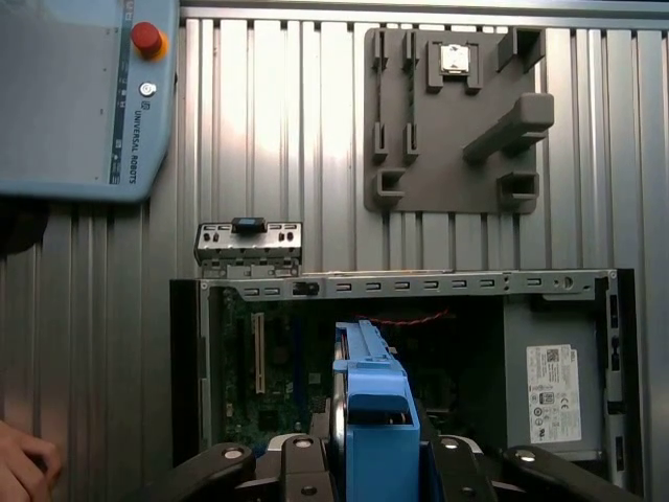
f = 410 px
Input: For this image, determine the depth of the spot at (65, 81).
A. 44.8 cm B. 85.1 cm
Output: A
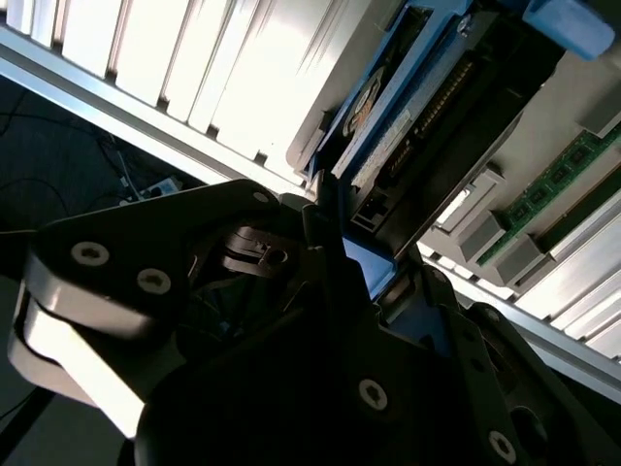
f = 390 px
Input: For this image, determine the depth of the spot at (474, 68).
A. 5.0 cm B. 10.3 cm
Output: B
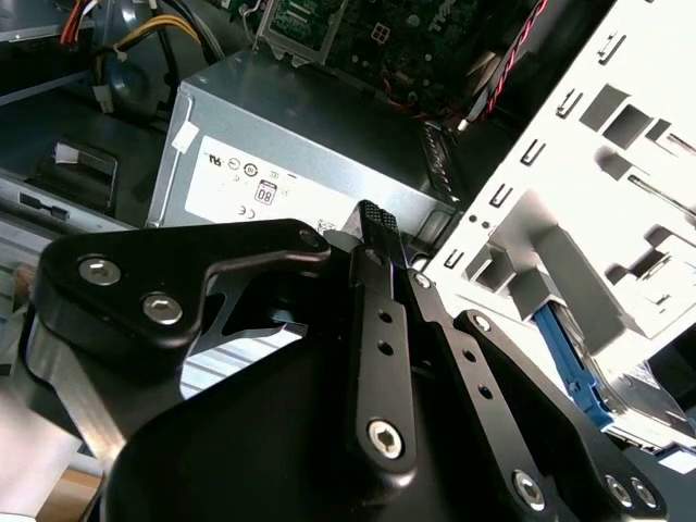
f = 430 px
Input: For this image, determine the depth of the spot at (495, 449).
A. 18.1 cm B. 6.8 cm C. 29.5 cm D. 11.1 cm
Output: B
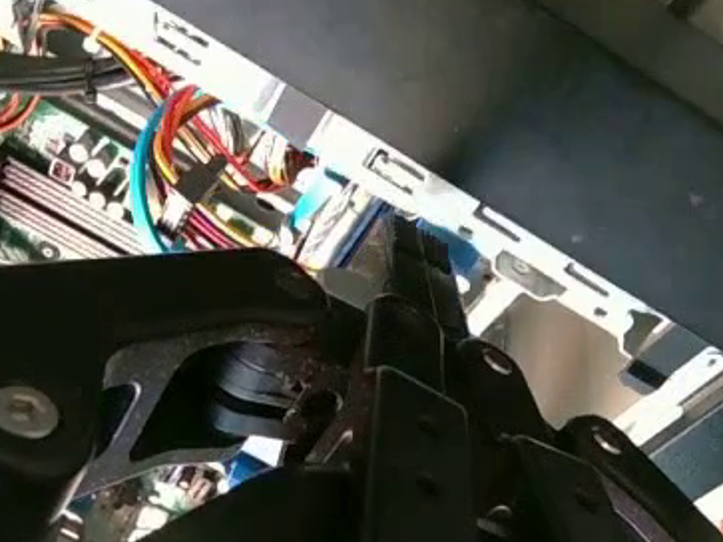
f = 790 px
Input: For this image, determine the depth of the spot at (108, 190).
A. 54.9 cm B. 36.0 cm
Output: B
